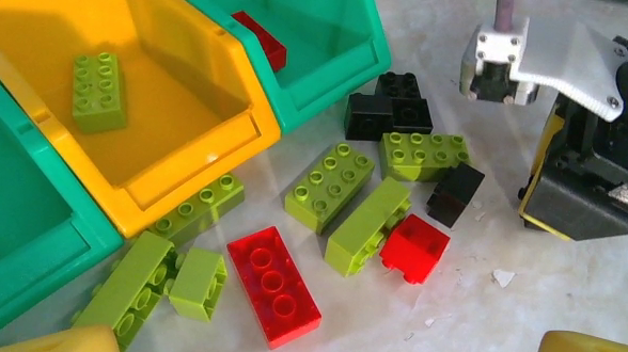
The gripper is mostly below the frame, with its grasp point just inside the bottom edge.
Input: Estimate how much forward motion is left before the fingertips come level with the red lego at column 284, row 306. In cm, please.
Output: 12 cm
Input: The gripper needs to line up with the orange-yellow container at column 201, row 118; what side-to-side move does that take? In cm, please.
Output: 10 cm to the left
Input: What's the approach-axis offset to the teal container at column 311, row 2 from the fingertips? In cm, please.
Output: 33 cm
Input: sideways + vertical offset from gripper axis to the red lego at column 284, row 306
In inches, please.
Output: 1 in to the left; 3 in down
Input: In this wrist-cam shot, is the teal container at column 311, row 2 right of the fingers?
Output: no
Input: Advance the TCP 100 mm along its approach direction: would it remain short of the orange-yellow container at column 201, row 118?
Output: yes
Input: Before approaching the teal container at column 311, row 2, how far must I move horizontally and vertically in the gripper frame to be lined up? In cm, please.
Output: 1 cm to the left; 6 cm up
